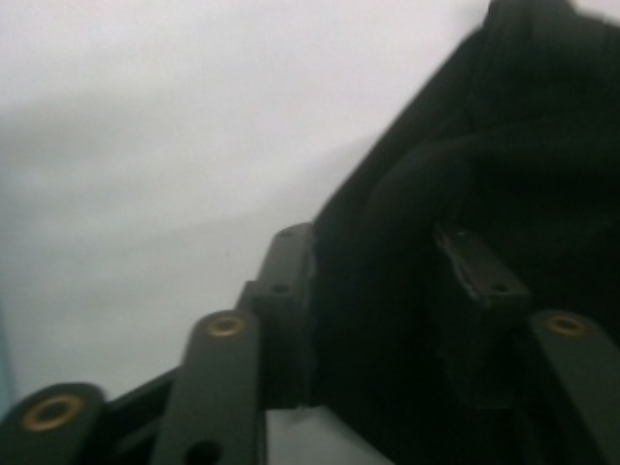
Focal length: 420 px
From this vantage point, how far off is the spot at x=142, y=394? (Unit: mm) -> About 63 mm
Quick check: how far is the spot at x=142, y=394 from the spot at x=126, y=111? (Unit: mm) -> About 96 mm
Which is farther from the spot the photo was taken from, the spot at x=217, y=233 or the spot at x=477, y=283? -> The spot at x=217, y=233
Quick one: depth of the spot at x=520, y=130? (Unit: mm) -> About 129 mm
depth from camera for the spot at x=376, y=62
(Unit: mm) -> About 144 mm
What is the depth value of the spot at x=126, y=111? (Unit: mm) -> About 130 mm
